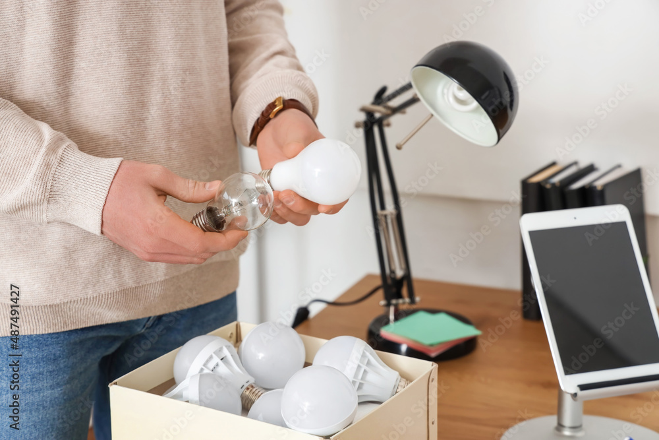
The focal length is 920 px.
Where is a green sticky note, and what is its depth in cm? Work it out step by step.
Pixel: (431, 328)
Endpoints: (382, 327), (480, 331)
Size in the image = √((480 - 382)² + (331 - 327)²) = 98 px
Actual size ≈ 13.8 cm
Depth = focal length · actual size / size in the image = 920 · 13.8 / 98 = 129.6 cm
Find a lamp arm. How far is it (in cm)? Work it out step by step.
Pixel: (399, 216)
Endpoints: (380, 121), (413, 303)
Size in the image = √((413 - 380)² + (303 - 121)²) = 185 px
Actual size ≈ 27.0 cm
Depth = focal length · actual size / size in the image = 920 · 27.0 / 185 = 134.3 cm
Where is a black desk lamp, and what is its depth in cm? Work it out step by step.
Pixel: (468, 115)
Endpoints: (373, 347), (466, 41)
Size in the image = √((466 - 373)² + (347 - 41)²) = 320 px
Actual size ≈ 40.0 cm
Depth = focal length · actual size / size in the image = 920 · 40.0 / 320 = 115.0 cm
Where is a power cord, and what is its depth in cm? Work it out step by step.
Pixel: (305, 309)
Endpoints: (292, 320), (381, 287)
Size in the image = √((381 - 292)² + (320 - 287)²) = 95 px
Actual size ≈ 14.4 cm
Depth = focal length · actual size / size in the image = 920 · 14.4 / 95 = 139.5 cm
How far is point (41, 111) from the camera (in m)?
0.96
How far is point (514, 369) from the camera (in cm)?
123.0
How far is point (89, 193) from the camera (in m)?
0.90
